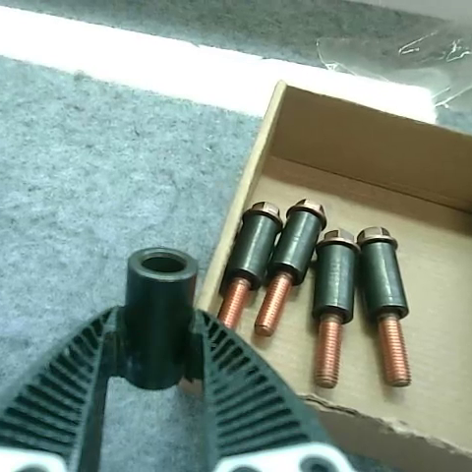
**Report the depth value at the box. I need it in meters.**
Approximately 0.243m.

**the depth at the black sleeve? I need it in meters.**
I'd estimate 0.114m.

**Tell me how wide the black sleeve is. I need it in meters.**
About 0.018m, judging by the image.

